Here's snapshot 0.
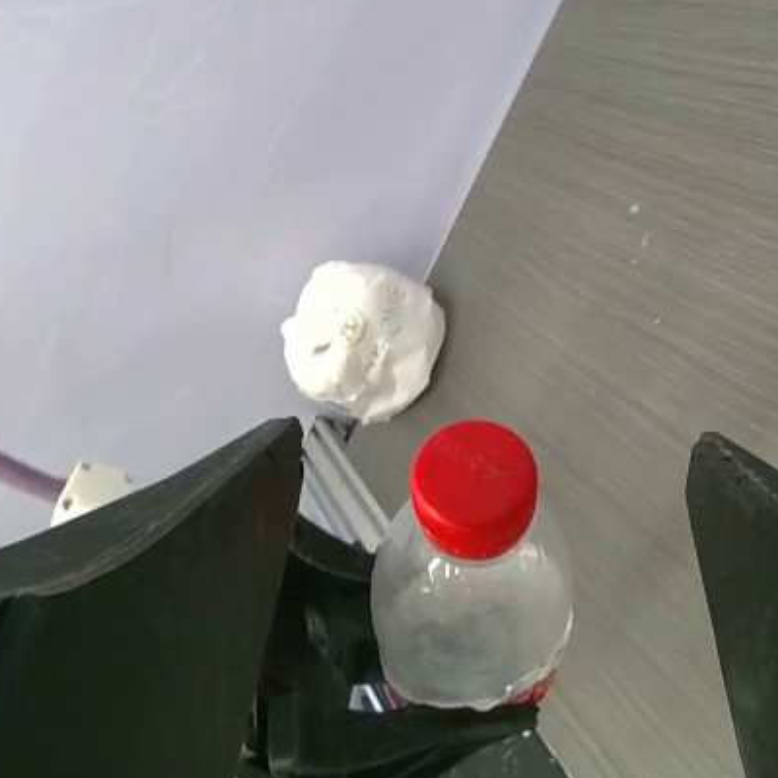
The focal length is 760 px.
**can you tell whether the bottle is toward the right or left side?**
Right

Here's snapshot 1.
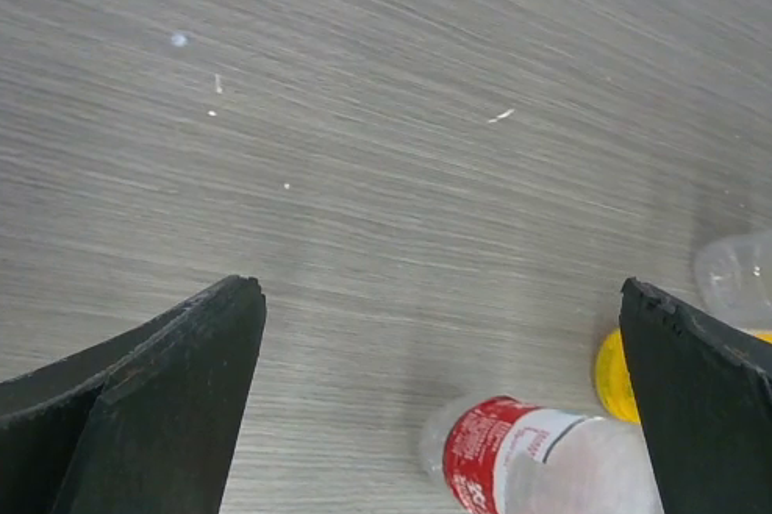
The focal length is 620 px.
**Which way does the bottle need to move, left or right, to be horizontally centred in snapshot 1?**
Left

